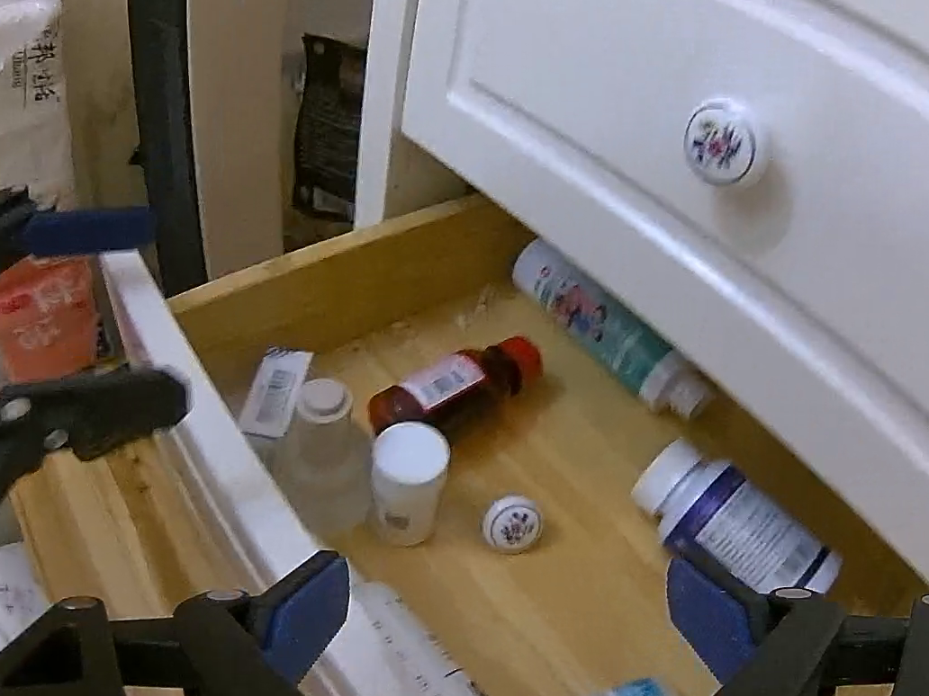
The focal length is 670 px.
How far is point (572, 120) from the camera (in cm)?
25.4
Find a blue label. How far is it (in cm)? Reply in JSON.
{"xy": [733, 511], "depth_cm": 29.7}
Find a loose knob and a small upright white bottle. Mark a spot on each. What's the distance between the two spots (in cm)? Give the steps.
Loose knob: at (512, 524), depth ≈ 32.7 cm
Small upright white bottle: at (409, 470), depth ≈ 28.2 cm
Offset across the image ≈ 5.4 cm
Depth offset = 32.7 − 28.2 = 4.5 cm
Total distance = √(offset across the image² + depth offset²) = √(5.4² + 4.5²) = 7.0 cm
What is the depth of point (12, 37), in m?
0.342
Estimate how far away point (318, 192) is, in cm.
64.5
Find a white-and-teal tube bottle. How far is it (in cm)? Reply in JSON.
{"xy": [607, 326], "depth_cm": 40.9}
